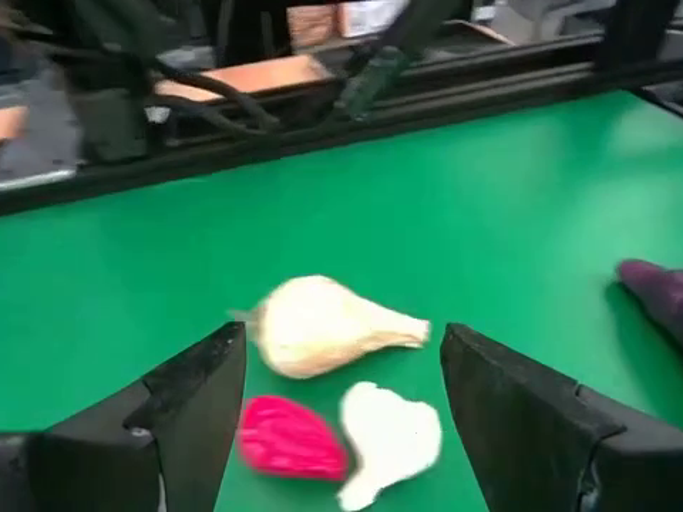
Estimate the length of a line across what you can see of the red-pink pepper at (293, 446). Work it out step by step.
Actual size: about 2.5 cm
Edges: (291, 477), (296, 402)
Size in the image = sqrt((296 - 291)^2 + (477 - 402)^2) = 75 px
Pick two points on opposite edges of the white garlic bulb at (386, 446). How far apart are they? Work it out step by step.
Actual size: about 2.9 cm
Edges: (351, 446), (439, 447)
Size in the image = sqrt((439 - 351)^2 + (447 - 446)^2) = 88 px
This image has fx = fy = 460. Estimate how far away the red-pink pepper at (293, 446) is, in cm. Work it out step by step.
Distance from the camera = focal length * actual size / size in the image = 460 * 2.5 / 75 = 15.3 cm
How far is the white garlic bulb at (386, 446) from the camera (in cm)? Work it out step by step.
Distance from the camera = focal length * actual size / size in the image = 460 * 2.9 / 88 = 15.2 cm
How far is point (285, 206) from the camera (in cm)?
27.9
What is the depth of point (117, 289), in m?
0.241
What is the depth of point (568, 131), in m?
0.314
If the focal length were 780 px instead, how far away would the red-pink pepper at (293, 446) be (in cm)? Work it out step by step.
Distance from the camera = focal length * actual size / size in the image = 780 * 2.5 / 75 = 26.0 cm
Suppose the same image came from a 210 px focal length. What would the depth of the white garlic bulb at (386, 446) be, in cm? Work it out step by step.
Distance from the camera = focal length * actual size / size in the image = 210 * 2.9 / 88 = 6.9 cm
